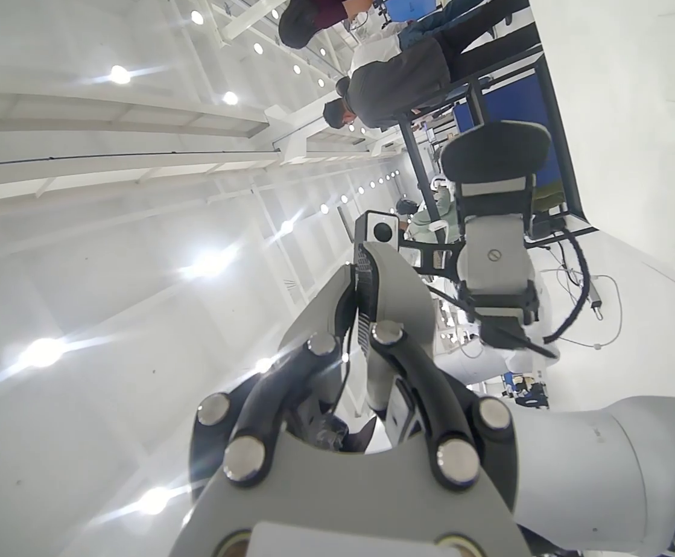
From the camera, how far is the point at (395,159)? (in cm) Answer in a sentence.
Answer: The z-distance from the camera to the point at (395,159) is 663.0 cm.
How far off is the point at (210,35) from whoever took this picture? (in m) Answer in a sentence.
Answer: The camera sees the point at (210,35) at a depth of 3.987 m.
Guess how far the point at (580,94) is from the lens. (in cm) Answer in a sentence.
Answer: The camera sees the point at (580,94) at a depth of 54.7 cm.
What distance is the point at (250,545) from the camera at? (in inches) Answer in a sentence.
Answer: The point at (250,545) is at a depth of 2.0 in.
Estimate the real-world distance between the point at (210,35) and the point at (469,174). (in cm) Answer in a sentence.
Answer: Measured in 3D, the distance from the point at (210,35) to the point at (469,174) is 551.3 cm.
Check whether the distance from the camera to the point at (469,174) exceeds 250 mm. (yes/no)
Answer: No
